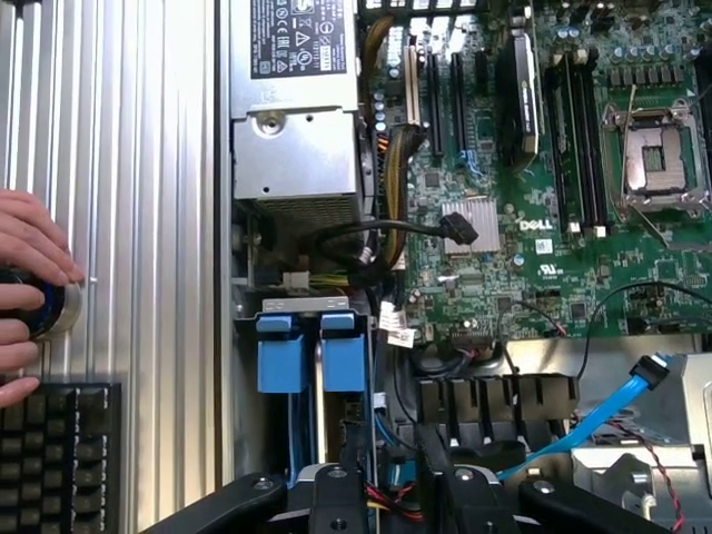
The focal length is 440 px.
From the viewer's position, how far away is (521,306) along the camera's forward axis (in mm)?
356

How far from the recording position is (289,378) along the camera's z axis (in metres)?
0.22

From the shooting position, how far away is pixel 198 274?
398 mm

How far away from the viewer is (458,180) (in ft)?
1.22

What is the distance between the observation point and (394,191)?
289mm

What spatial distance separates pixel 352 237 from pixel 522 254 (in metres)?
0.14

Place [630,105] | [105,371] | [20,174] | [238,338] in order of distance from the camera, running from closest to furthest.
[238,338], [630,105], [105,371], [20,174]

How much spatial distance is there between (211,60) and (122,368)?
0.30m

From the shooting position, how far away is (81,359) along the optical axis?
1.280ft

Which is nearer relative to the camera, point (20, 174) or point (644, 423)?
point (644, 423)

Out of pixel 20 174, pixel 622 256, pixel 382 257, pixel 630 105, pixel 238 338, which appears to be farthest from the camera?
pixel 20 174

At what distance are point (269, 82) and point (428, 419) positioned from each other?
0.716ft

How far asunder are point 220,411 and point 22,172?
0.36 m

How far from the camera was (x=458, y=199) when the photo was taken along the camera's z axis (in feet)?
1.21

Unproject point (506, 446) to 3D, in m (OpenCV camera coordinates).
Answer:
(0.076, 0.087, 0.217)

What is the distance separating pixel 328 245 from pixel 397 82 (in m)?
0.16

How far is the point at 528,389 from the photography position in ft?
0.91

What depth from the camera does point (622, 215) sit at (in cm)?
36.0

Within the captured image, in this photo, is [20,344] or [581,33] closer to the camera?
[20,344]

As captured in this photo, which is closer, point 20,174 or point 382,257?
point 382,257

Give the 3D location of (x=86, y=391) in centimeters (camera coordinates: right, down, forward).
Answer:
(-22.3, 9.8, 35.9)

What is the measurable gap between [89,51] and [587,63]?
1.514ft

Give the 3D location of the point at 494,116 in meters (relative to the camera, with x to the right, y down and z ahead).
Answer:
(0.120, -0.134, 0.375)
